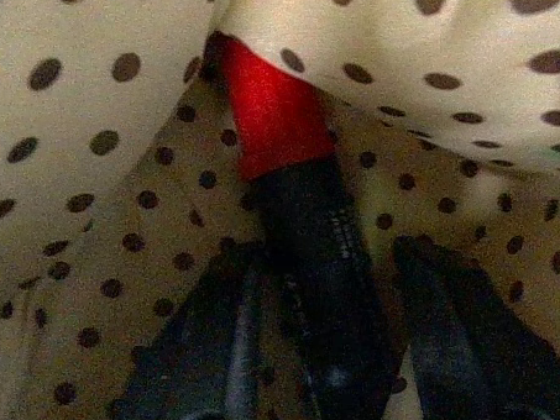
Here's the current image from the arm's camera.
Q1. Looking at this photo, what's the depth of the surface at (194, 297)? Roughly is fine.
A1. 8 cm

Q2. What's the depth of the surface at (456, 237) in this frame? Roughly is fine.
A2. 11 cm

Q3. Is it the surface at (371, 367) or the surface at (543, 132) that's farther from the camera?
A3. the surface at (371, 367)

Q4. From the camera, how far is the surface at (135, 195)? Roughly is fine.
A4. 10 cm

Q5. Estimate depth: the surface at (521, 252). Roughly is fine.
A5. 9 cm

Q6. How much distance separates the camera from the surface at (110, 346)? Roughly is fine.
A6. 10 cm

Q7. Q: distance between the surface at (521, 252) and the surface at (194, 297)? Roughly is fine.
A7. 6 cm

